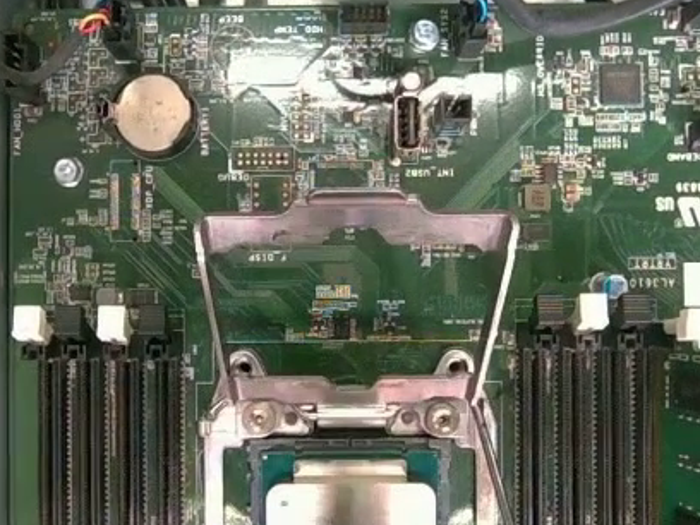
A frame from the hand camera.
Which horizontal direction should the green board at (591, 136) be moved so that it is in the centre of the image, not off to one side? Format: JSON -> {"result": "left"}
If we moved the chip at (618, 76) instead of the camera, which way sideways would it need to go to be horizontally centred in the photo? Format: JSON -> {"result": "left"}
